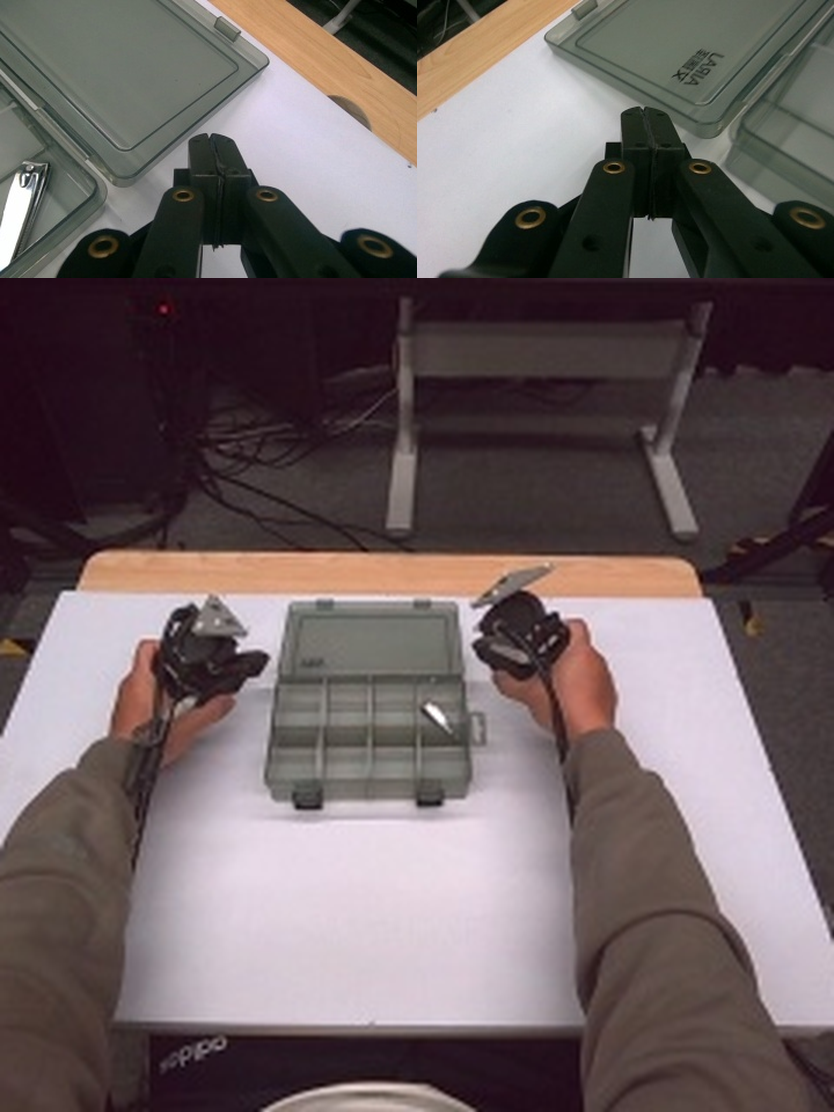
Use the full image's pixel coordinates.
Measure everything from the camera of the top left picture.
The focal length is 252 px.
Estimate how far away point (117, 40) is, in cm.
17.0
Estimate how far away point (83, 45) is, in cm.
16.2
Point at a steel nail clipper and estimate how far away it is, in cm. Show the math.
Location: (18, 211)
Endpoints: (3, 215), (30, 224)
Span in the image = sqrt((30 - 3)**2 + (224 - 215)**2) = 28 px
Real span ~ 1.2 cm
Distance = focal length * real span / span in the image = 252 * 1.2 / 28 = 10.8 cm
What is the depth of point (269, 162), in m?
0.153
